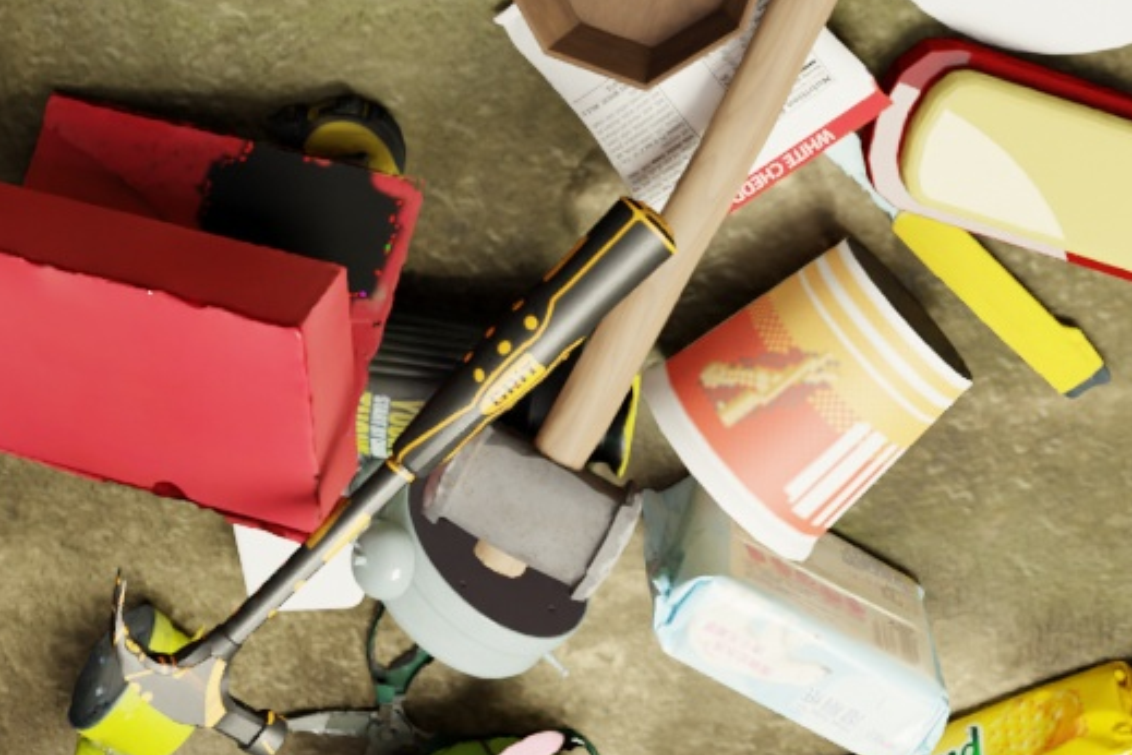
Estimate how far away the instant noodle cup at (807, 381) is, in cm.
99.9
